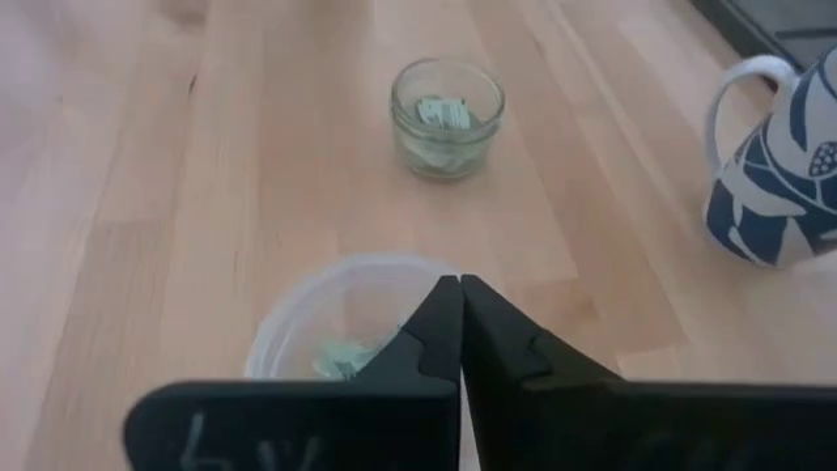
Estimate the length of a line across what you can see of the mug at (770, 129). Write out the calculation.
Actual size ~ 12.2 cm
Edge pixels: (770, 55), (770, 266)
Apparent size = 266 - 55 = 211 px
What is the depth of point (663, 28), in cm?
41.7
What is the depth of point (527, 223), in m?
0.276
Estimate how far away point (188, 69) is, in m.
0.332
